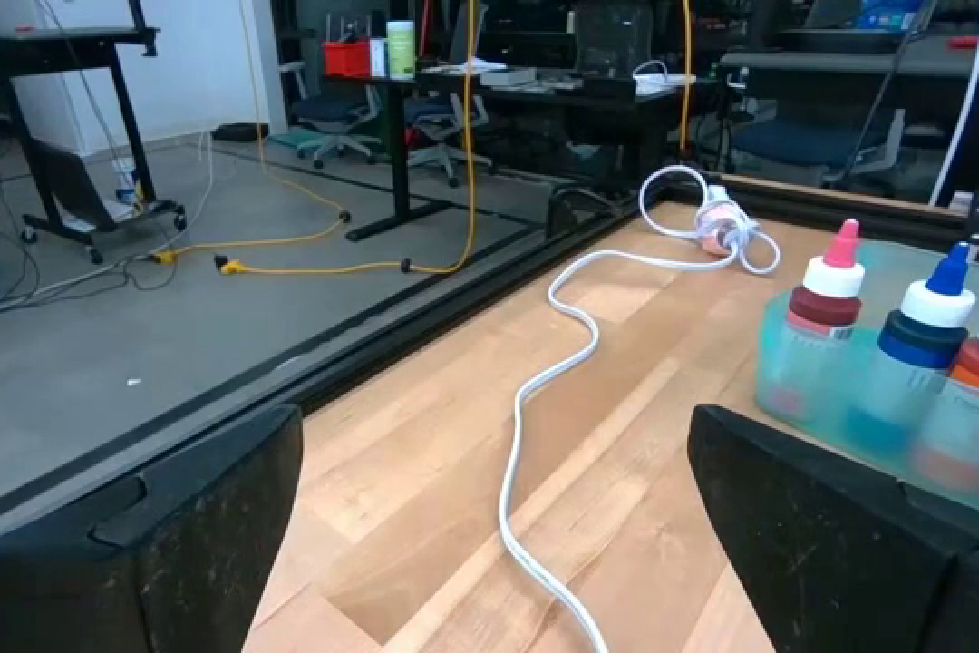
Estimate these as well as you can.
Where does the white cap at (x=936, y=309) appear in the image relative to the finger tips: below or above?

above

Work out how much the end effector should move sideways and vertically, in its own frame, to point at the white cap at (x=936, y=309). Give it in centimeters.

23.7 cm to the right, then 3.3 cm down

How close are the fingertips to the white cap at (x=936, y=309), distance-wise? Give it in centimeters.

roughly 30.2 cm

